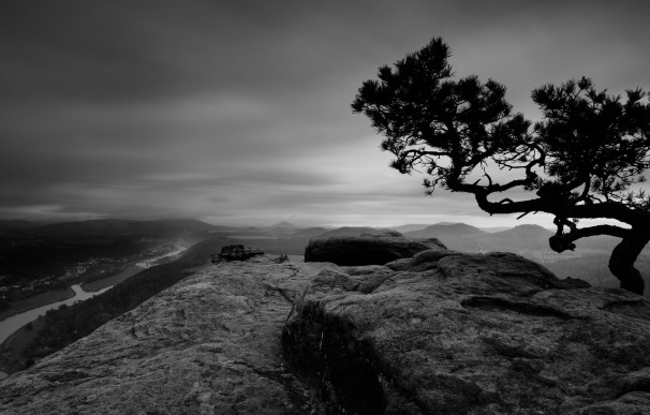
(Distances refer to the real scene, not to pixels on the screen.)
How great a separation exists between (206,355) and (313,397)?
128 inches

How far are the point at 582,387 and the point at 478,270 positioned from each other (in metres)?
4.94

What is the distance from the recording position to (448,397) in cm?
561

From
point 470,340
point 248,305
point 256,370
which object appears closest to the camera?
point 470,340

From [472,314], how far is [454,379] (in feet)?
7.77

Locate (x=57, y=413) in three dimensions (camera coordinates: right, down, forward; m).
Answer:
(-5.52, 4.25, 6.72)

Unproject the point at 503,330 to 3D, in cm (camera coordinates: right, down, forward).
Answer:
(349, 247, 738)

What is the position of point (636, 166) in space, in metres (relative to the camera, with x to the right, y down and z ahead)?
(10.26, -1.31, 13.03)

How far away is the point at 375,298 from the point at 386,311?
2.31 ft

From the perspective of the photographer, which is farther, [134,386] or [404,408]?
[134,386]

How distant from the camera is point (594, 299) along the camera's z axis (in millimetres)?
9059

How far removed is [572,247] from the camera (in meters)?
13.4

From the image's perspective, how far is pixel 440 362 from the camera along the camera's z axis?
630 cm

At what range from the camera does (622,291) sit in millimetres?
10216

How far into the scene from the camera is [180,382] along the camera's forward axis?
7.94m

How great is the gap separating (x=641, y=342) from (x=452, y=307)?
10.1ft

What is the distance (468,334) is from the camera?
23.5 ft

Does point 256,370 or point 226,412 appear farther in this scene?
point 256,370

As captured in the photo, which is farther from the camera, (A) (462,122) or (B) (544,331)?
(A) (462,122)

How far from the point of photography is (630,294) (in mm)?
10140

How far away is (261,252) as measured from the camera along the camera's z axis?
879 inches

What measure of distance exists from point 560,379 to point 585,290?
16.1 feet

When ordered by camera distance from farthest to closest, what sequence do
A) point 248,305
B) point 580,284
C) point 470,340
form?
point 248,305
point 580,284
point 470,340
